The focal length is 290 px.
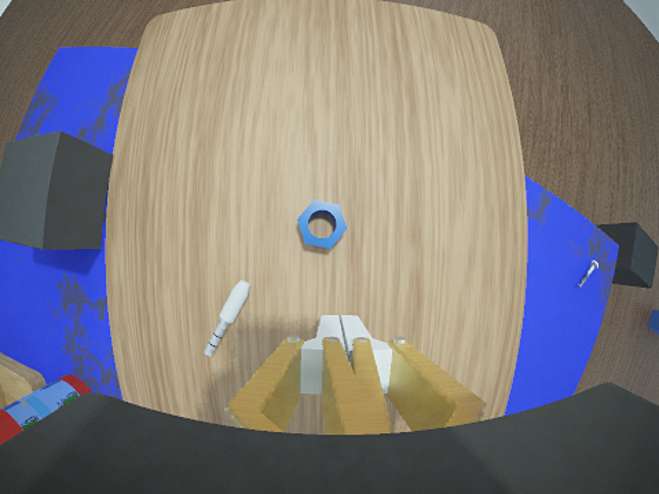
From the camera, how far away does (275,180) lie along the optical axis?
0.583 ft

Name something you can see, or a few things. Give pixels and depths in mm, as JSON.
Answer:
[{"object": "plug", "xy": [229, 314], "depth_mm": 167}, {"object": "tray", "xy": [22, 370], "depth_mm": 154}, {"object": "box", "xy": [51, 193], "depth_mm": 113}, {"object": "nut", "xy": [322, 208], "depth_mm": 166}]

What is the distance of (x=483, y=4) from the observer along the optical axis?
116.5 centimetres

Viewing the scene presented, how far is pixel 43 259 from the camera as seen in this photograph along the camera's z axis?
167 mm

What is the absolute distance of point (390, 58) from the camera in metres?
0.18

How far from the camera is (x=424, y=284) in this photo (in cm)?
18.3

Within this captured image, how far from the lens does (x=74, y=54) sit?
0.542 ft

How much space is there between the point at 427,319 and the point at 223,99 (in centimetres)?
20.6

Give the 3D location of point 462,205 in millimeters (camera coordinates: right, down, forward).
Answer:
(92, -28, 185)

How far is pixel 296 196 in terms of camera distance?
17.9 centimetres

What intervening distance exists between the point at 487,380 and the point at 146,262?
10.54 inches

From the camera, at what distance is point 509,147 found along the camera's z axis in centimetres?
18.7

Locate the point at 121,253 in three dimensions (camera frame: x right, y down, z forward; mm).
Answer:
(-150, 5, 172)

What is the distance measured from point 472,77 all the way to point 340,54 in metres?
0.11

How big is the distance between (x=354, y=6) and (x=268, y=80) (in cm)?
10.2
